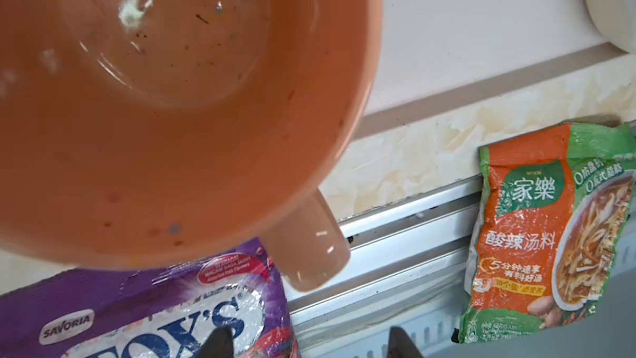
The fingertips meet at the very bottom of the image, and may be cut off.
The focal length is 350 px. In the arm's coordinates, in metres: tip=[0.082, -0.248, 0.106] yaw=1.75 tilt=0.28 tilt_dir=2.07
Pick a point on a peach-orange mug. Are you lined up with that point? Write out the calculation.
Peach-orange mug: pixel (96, 12)
Going straight down, the gripper lands at: (261, 178)
Offset right in the image ≈ -0.056 m
Offset up in the image ≈ 0.076 m
Image right, in the arm's axes = (cos(yaw), sin(yaw)) = (cos(1.75), sin(1.75)) = (-0.178, 0.984)
Image up, in the arm's axes = (-sin(yaw), cos(yaw)) = (-0.984, -0.178)
Move = offset right × image right + offset up × image up = -0.056 × (-0.178, 0.984) + 0.076 × (-0.984, -0.178) = (-0.065, -0.069) m
New position = tip + move = (0.082, -0.248) + (-0.065, -0.069) = (0.017, -0.317) m
Distance to move = √((-0.065)² + (-0.069)²) = 0.095 m
Lined up (within 0.02 m)? 0.095 ≥ 0.02, so no
